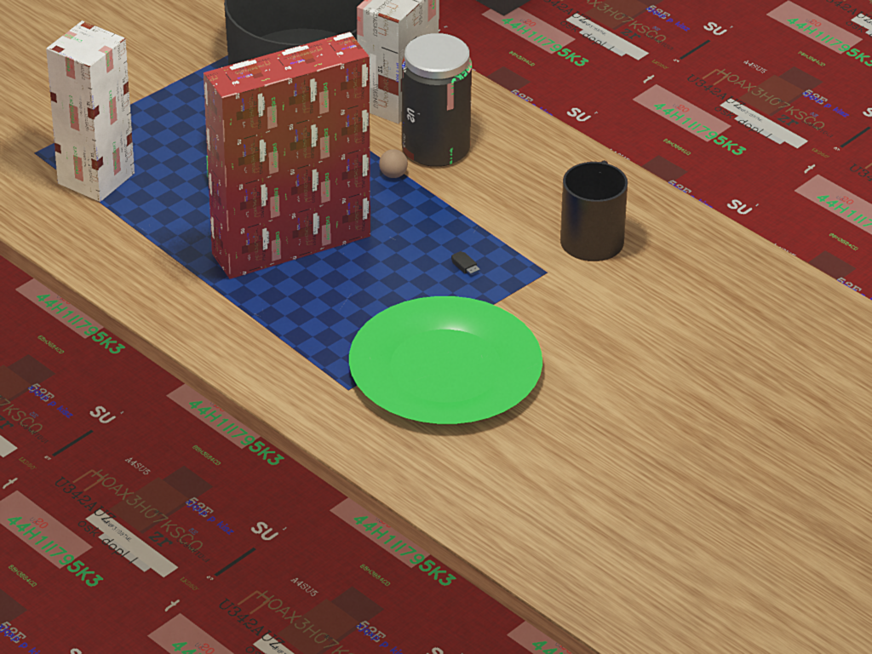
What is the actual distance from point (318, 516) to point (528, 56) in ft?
3.786

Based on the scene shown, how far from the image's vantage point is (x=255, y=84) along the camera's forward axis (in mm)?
3694

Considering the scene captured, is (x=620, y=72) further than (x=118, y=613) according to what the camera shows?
Yes

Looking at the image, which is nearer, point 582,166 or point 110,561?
point 582,166

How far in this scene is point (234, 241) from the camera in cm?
382.0

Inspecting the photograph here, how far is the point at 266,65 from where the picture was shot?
3.722 metres

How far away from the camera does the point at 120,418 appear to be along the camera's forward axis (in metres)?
4.594

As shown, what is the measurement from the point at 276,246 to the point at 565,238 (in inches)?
14.02

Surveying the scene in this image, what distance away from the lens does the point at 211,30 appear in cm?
425.4

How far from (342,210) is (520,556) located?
22.99 inches

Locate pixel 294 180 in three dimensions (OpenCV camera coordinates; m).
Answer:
(-0.171, -0.177, 3.805)

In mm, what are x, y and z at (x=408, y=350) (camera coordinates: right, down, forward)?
(-33, 28, 3752)

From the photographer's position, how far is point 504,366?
3.729 m

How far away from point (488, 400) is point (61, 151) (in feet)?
2.204

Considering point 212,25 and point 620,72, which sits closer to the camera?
point 212,25

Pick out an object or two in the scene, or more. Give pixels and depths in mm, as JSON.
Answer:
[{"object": "box", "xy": [90, 110], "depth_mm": 3876}, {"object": "mug", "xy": [593, 211], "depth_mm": 3838}]

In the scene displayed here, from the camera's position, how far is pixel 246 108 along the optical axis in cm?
370.2

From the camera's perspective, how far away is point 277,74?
371.0cm
